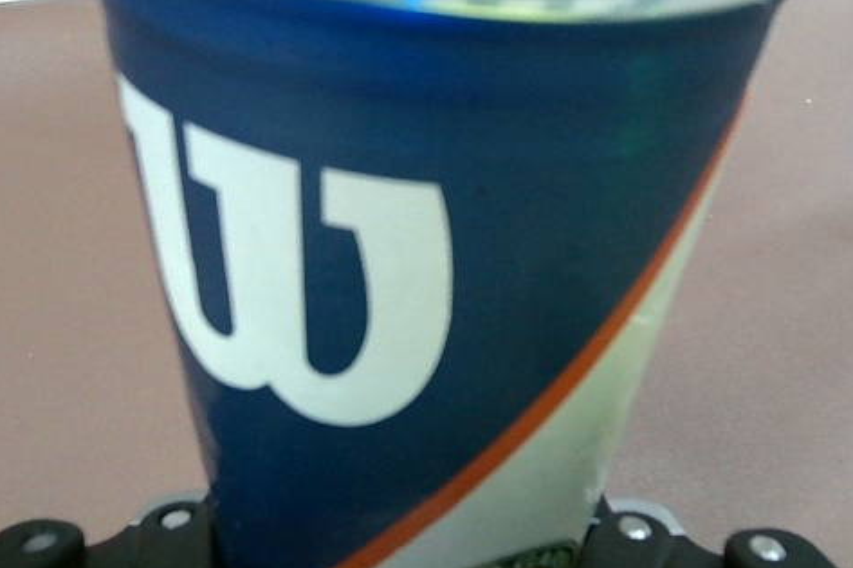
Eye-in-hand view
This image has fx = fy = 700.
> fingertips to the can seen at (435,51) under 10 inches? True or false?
true
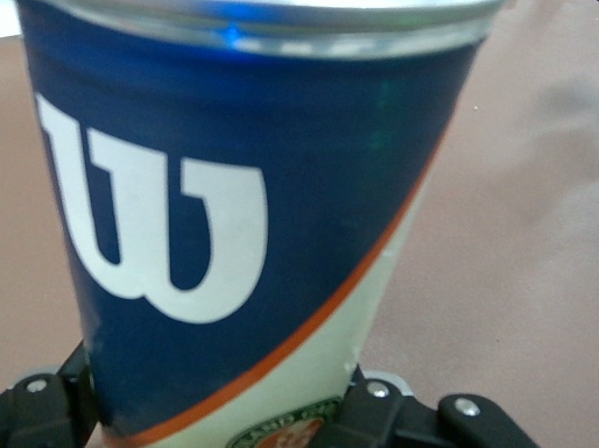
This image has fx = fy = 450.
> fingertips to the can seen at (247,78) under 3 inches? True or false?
false
